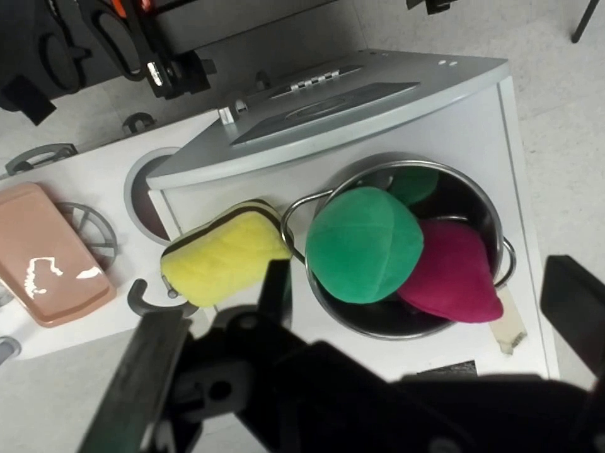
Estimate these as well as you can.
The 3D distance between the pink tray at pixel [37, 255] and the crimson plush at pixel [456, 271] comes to 67.8 cm.
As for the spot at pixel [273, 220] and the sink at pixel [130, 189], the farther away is the sink at pixel [130, 189].
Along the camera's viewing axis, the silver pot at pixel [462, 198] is 28.0 cm out.
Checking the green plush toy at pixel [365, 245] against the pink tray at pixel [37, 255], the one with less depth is the green plush toy.
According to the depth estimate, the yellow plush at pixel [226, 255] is 28.7 cm from the camera.
